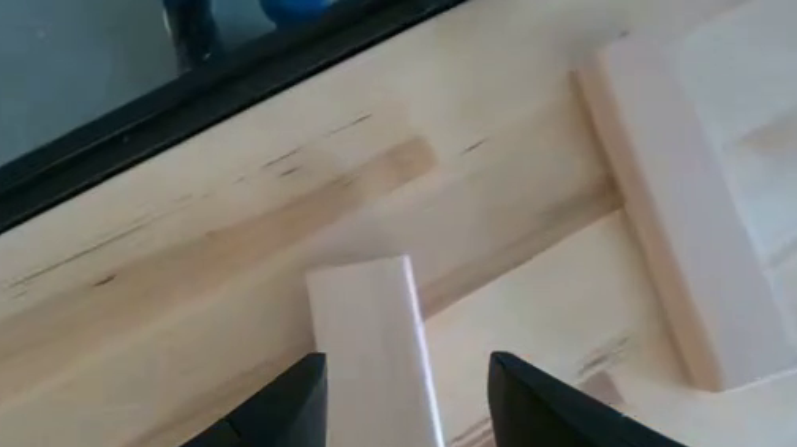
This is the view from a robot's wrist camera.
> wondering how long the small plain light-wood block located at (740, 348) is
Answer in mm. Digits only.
118
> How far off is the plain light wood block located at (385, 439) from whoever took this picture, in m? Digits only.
0.145
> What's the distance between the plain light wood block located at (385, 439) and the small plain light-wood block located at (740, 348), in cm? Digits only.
11.5
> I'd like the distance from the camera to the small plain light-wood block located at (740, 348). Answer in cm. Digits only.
15.8
